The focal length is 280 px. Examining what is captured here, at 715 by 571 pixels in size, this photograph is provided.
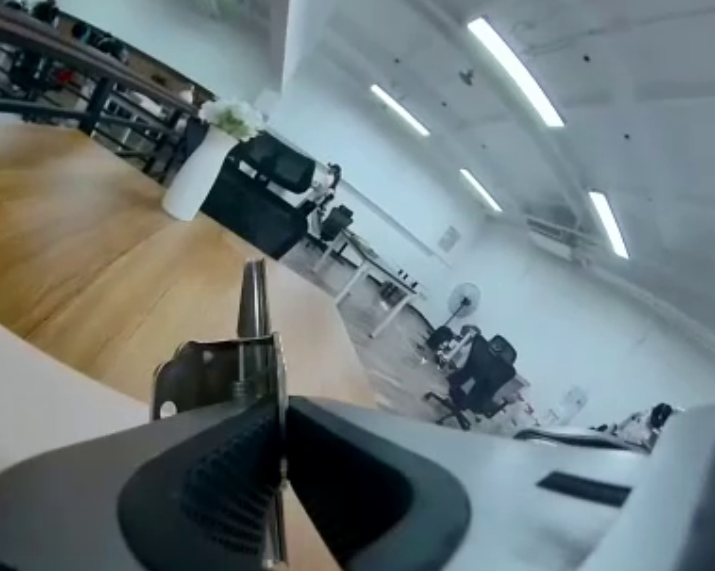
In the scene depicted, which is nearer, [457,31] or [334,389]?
[334,389]

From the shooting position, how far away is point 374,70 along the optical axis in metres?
4.316

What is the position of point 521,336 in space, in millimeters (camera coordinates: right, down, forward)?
(2922, 911, 4997)

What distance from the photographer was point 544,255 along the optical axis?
541.7cm

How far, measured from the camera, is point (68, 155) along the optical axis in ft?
1.267

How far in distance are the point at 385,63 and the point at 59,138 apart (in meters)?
5.163

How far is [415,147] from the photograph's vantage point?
559.1cm

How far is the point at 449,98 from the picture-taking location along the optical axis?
13.702 feet

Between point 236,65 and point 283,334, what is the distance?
18.728 ft

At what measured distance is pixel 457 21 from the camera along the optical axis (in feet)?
8.053

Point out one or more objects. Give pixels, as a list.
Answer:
- clip (244, 351)

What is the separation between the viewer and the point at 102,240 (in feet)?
1.029

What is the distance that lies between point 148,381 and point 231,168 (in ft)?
3.097

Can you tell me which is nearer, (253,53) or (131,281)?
(131,281)

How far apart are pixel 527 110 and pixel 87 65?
4376mm

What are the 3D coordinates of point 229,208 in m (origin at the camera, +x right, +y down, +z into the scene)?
(-0.457, -0.282, 0.933)

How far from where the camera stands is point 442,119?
4.816 meters

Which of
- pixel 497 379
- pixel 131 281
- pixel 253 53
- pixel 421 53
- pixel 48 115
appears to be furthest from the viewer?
pixel 253 53
